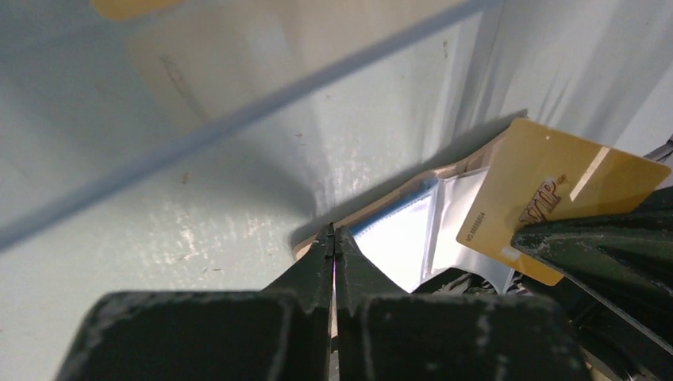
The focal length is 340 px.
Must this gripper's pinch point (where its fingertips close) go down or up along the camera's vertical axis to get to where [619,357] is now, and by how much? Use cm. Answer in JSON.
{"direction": "down", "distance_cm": 11.9}

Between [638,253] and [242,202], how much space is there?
0.152m

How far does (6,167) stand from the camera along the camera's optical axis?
80mm

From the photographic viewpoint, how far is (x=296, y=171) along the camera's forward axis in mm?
129

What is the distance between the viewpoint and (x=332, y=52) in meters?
0.109

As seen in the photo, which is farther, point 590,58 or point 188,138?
point 590,58

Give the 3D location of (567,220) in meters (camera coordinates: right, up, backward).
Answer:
(0.099, -0.013, -0.147)

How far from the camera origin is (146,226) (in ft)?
0.356

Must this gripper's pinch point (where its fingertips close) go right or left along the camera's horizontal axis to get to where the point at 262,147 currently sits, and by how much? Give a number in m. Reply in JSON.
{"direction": "left", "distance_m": 0.024}

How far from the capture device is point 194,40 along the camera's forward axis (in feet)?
0.281

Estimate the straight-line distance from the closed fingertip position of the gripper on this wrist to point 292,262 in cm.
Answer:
2.7

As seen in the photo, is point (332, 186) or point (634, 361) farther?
point (634, 361)

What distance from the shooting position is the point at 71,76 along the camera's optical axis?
7.7 cm

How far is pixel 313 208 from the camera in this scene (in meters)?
0.147

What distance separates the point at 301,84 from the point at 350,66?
0.062ft

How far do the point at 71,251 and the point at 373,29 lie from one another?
11.6 cm

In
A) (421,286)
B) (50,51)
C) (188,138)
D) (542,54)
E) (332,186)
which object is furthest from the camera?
(421,286)

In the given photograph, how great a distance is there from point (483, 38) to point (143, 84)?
0.427 feet

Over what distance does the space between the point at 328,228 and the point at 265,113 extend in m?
0.055

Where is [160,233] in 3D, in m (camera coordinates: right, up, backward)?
(-0.059, -0.014, -0.113)

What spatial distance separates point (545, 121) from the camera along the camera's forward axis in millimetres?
219

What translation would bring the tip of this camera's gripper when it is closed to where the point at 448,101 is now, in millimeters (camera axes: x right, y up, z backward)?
(51, 59, -5)

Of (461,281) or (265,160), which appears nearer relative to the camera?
(265,160)

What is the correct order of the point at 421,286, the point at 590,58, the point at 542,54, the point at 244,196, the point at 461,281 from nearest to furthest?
the point at 244,196, the point at 542,54, the point at 590,58, the point at 421,286, the point at 461,281

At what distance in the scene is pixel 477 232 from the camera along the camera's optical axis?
0.181 metres

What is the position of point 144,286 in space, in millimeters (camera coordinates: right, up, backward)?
(-70, -35, -122)

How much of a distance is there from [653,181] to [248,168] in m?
0.144
